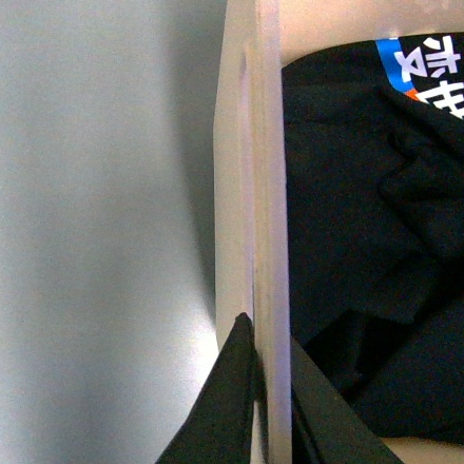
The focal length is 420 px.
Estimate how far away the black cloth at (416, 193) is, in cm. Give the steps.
Actual span ≈ 20.4 cm
Opposite edges: (416, 37), (416, 434)
Span in the image = 434 − 37 = 397 px
Depth = focal length × actual span / span in the image = 420 × 20.4 / 397 = 21.6 cm
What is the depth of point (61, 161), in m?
0.254
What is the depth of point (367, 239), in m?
0.221
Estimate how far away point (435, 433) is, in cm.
21.4
